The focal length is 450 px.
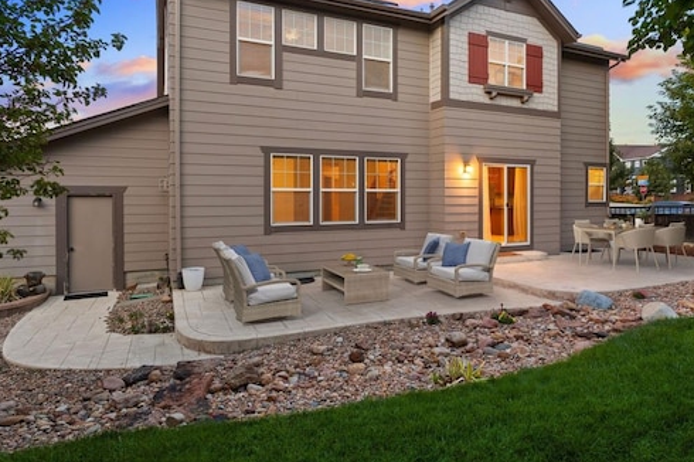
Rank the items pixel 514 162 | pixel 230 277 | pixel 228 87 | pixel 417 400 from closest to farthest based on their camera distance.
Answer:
pixel 417 400 → pixel 230 277 → pixel 228 87 → pixel 514 162

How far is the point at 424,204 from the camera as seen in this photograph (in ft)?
33.1

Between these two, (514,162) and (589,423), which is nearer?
(589,423)

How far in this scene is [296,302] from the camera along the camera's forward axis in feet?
19.8

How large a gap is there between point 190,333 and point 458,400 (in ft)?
11.2

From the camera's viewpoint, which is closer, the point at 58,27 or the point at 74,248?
the point at 58,27

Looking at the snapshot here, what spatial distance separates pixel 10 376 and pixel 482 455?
4857 millimetres

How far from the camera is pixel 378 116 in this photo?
952 cm

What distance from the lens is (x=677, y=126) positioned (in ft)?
40.3

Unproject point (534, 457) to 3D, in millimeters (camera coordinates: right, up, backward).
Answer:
(1064, -1269, -2551)

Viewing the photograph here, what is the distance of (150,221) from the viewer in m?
9.51

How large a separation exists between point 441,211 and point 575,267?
299 cm

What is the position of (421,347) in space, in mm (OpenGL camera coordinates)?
(835, -1282, -5032)

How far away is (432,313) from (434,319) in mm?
83

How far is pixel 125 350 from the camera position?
5.45 m

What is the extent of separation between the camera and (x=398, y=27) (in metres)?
9.49

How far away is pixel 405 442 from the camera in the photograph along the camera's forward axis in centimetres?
282

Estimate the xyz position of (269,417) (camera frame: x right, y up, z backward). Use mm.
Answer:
(-541, -1328, -3387)

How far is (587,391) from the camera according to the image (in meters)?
3.37

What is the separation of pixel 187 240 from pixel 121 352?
3.22 meters

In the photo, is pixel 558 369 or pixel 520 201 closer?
pixel 558 369

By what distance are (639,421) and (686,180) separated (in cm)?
1290

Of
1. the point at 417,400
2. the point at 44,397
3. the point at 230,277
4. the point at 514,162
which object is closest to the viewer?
the point at 417,400
